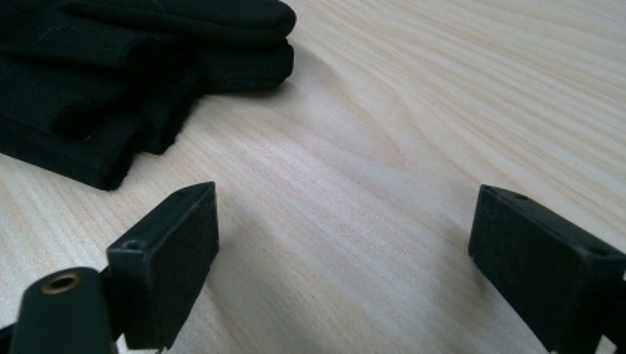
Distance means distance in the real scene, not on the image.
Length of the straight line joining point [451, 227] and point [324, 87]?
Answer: Roughly 7.5cm.
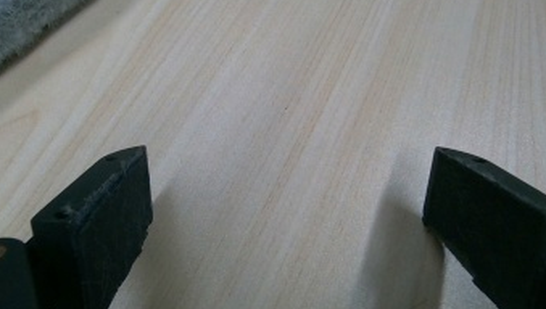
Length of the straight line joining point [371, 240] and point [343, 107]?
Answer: Roughly 4.7cm.
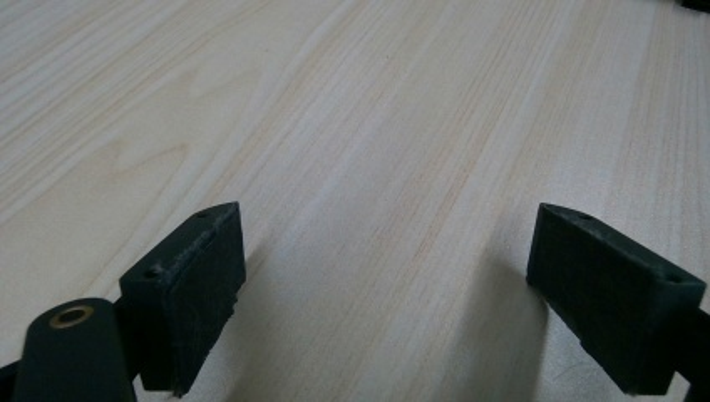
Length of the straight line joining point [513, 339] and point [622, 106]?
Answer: Roughly 10.0cm.
